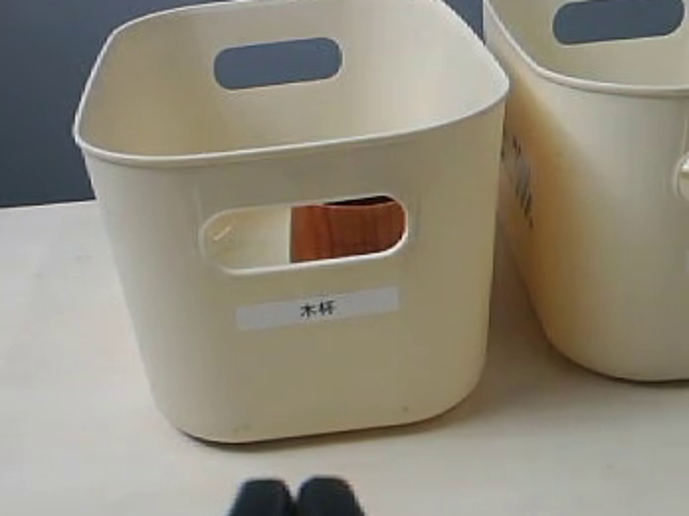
the surface at (490, 386) depth value (cm):
48.9
the surface at (672, 50) depth (from camera) (cm):
65.2
the surface at (357, 261) z-depth (cm):
41.0
front-most of the surface at (135, 2), the surface at (50, 495):
surface at (50, 495)
the surface at (145, 414) z distance from camera (cm):
48.7
distance camera to the surface at (50, 435) (cm):
47.7
the surface at (672, 50) to the surface at (50, 435) straight line (cm):
45.5
